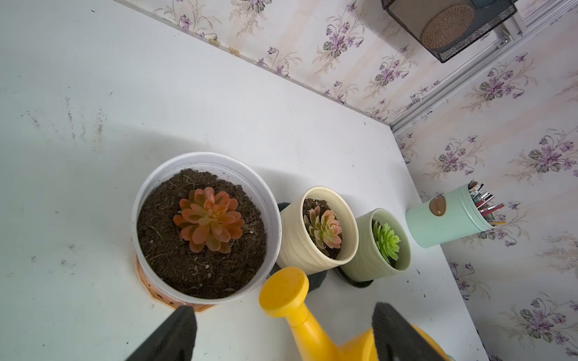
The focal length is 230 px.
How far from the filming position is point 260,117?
0.49 metres

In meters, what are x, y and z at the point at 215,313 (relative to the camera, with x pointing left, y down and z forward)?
(0.089, 0.150, 0.281)

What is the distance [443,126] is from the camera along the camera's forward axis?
81.1 cm

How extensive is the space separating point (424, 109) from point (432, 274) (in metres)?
0.54

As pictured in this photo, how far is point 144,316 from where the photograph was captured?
0.796ft

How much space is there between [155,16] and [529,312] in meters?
1.08

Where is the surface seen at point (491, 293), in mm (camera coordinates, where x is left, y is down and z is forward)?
(-564, 295, 654)

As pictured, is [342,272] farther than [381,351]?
Yes

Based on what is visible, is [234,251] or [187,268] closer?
[187,268]

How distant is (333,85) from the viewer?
72.2cm

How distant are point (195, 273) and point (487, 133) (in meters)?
0.87

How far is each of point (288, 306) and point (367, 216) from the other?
25.4 cm

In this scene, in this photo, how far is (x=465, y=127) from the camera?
757mm

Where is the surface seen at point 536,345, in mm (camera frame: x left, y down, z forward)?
(-607, 379, 577)

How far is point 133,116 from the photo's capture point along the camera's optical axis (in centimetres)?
33.2

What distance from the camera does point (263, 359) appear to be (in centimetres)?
28.8

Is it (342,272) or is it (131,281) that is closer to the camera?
(131,281)

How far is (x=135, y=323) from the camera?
236 millimetres

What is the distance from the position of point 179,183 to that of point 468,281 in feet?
2.77

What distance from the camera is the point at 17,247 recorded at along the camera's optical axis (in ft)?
0.70

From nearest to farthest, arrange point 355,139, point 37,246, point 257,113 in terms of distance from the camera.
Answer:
point 37,246 → point 257,113 → point 355,139

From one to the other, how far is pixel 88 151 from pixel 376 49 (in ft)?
2.23

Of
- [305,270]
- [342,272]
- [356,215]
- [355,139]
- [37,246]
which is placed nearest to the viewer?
[37,246]
